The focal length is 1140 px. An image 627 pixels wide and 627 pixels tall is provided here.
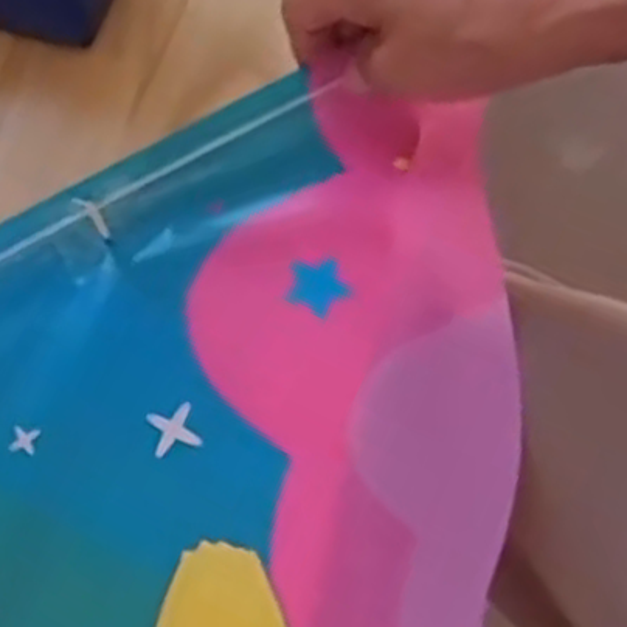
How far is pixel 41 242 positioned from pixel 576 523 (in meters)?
0.244

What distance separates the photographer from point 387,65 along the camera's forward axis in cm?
43.9

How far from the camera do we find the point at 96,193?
0.486 metres

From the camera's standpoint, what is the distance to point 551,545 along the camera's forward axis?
0.461 m

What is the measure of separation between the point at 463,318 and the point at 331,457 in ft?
0.267

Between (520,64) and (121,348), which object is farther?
(121,348)

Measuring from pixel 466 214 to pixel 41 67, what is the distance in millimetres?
207

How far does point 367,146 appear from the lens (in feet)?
1.635

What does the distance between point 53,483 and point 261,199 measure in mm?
148

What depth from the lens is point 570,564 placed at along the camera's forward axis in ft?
1.498

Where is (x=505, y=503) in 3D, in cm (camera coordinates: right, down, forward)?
(7.3, 7.3, 44.9)

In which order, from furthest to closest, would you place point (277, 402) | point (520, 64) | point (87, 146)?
point (87, 146)
point (277, 402)
point (520, 64)

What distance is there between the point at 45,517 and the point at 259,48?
0.233m

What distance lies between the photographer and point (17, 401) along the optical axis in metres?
0.457

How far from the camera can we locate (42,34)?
0.510 meters

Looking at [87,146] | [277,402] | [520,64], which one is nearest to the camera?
[520,64]

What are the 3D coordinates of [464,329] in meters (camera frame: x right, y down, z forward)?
(0.061, 0.007, 0.476)

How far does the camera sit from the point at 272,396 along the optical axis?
0.459 m

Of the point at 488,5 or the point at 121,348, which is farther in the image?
the point at 121,348

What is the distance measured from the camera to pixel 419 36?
1.390 ft

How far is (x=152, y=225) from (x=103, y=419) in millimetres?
87

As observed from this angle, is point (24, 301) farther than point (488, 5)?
Yes

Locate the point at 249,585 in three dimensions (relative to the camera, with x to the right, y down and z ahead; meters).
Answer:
(-0.025, 0.103, 0.434)
